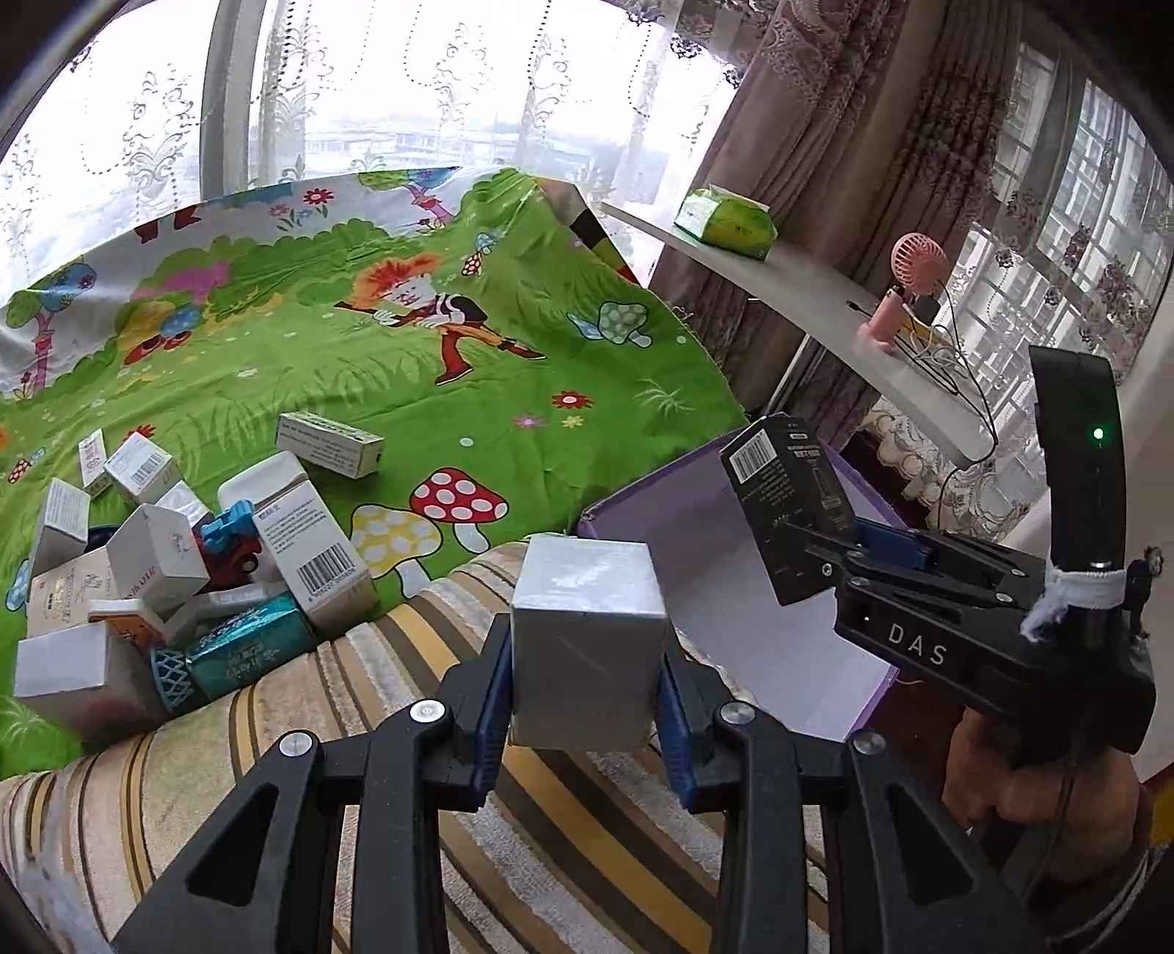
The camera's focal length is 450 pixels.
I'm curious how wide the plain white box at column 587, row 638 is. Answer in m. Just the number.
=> 0.033
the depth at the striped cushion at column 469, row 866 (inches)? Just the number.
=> 3.6
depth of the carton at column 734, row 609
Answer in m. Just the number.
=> 0.361
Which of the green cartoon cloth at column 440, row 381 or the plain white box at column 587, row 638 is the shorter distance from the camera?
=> plain white box
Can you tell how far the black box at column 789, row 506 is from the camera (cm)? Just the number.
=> 18.1
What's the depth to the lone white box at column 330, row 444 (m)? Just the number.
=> 0.253
